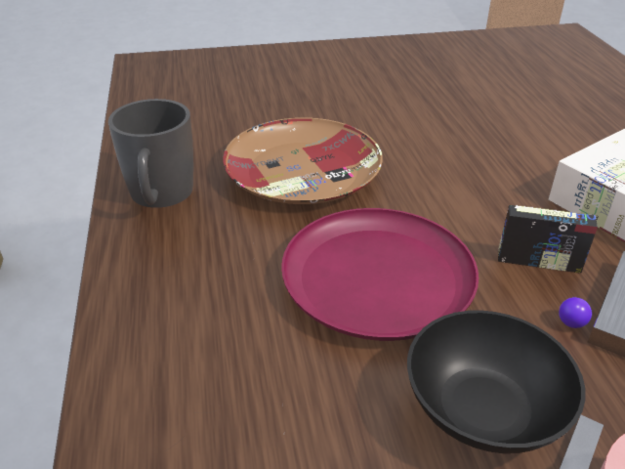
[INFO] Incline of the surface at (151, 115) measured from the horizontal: 88°
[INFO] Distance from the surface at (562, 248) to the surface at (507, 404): 19 cm
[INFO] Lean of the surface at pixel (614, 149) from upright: 90°
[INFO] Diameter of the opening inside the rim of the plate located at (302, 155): 18 cm
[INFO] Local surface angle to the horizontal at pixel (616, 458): 0°
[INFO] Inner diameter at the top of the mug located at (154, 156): 8 cm
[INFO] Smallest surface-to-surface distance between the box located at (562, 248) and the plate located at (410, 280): 3 cm
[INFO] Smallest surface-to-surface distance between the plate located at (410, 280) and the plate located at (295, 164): 2 cm
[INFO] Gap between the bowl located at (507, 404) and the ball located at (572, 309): 6 cm
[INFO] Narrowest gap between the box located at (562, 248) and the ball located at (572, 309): 6 cm
